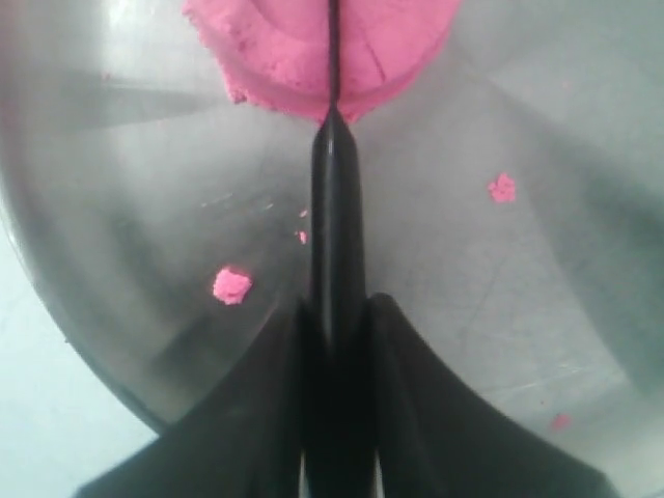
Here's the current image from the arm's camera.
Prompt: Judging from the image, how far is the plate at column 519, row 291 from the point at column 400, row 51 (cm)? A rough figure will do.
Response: 8 cm.

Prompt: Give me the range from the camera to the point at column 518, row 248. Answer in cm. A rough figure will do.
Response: 15 cm.

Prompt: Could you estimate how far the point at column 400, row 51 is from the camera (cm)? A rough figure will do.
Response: 11 cm.

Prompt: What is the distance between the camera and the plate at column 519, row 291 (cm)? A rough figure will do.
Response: 15 cm.

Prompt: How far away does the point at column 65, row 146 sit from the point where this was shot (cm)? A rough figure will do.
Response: 13 cm.

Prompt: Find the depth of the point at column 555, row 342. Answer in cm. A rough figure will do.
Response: 15 cm.

